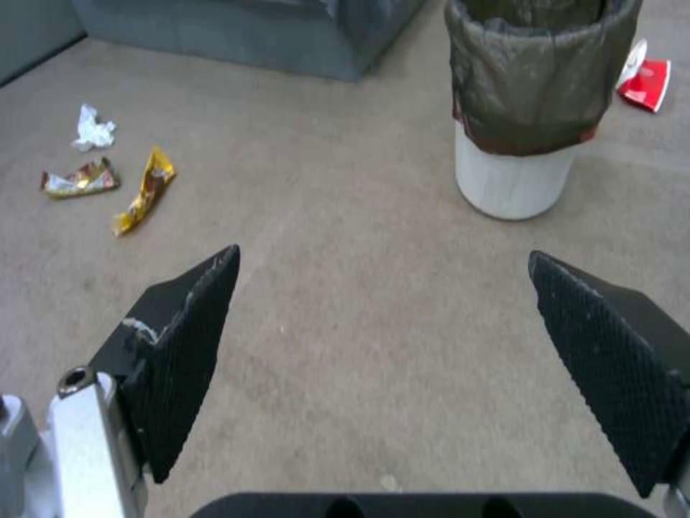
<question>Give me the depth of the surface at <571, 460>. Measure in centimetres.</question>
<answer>42.5 centimetres</answer>
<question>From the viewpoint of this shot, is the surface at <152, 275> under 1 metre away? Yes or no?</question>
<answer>yes</answer>
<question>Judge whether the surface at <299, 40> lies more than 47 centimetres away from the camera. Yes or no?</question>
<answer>yes</answer>
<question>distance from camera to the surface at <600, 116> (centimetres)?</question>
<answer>49.9 centimetres</answer>
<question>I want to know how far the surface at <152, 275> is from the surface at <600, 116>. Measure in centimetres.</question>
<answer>78.8 centimetres</answer>
